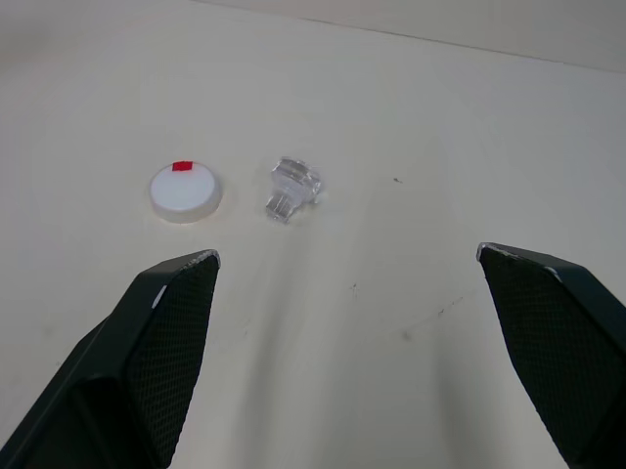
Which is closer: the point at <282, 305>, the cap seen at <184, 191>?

the point at <282, 305>

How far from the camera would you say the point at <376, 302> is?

198 mm

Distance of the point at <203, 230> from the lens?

218 mm

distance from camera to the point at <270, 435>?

157 mm

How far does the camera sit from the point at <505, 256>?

88 mm

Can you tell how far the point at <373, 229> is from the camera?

227 mm

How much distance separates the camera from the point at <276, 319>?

189 mm

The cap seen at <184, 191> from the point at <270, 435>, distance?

139 mm

